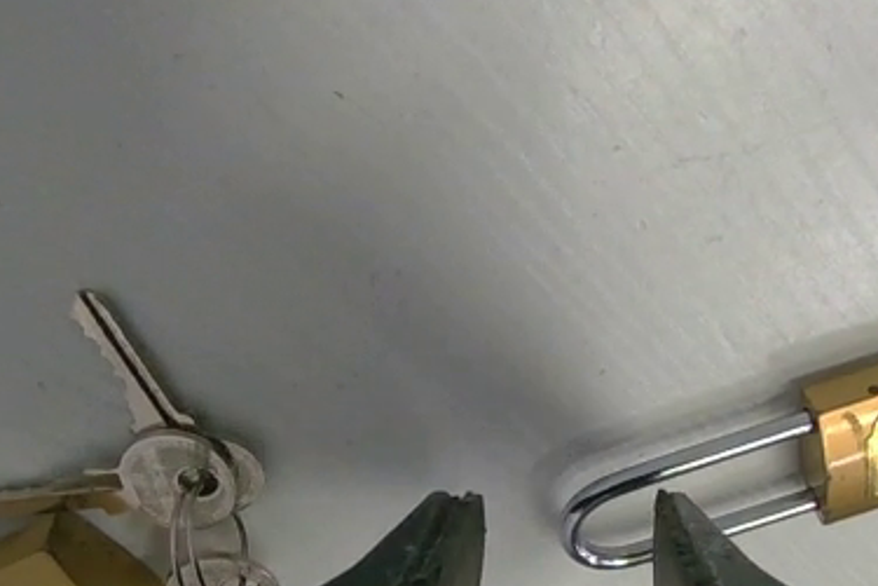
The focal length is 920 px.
Q: is the small brass padlock at (876, 427) left of the jaws
A. Yes
B. No
A: B
Q: Please report the distance between the lens and the small brass padlock at (876, 427).
A. 34 cm
B. 71 cm
C. 16 cm
A: C
